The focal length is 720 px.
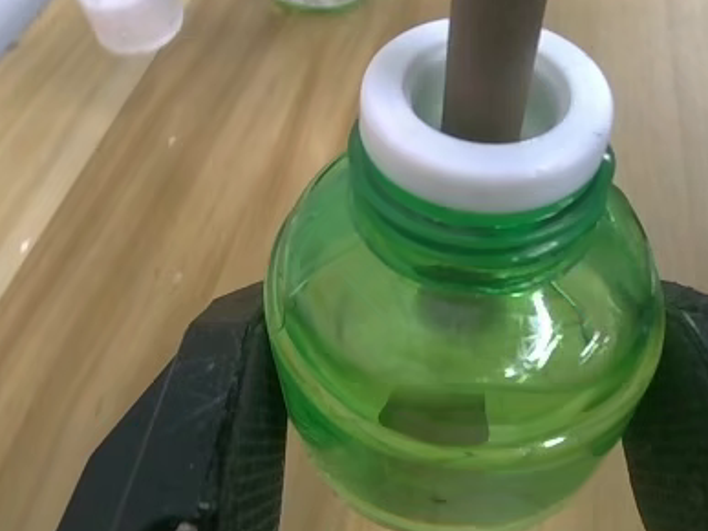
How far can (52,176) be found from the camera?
22.9cm

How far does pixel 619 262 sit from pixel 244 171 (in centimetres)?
17.6

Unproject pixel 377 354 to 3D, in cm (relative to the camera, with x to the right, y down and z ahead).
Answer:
(0.2, 0.8, 6.9)

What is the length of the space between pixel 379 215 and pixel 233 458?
0.081 ft

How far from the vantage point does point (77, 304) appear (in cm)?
20.2

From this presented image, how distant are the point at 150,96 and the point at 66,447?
127 millimetres

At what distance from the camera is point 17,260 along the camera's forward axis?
0.689 ft

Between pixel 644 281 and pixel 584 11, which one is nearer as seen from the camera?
pixel 644 281

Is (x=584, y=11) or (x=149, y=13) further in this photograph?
(x=584, y=11)

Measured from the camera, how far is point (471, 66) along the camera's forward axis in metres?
0.06

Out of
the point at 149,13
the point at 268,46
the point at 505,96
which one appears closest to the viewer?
the point at 505,96

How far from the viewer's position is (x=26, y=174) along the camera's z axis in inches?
9.02

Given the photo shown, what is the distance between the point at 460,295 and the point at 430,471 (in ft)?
0.06

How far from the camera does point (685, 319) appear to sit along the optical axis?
7.4 centimetres

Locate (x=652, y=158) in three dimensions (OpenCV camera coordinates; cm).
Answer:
(10.6, -3.8, 25.0)

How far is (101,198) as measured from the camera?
8.84 inches

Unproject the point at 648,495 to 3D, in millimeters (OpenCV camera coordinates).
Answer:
(34, 26, 82)

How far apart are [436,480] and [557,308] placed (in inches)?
0.83

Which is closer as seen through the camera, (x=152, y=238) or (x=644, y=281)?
(x=644, y=281)

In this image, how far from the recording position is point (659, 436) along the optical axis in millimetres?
77

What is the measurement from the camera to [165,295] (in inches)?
8.03

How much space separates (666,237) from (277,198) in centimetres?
12.5

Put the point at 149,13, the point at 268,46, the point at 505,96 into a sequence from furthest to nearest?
the point at 268,46 > the point at 149,13 > the point at 505,96
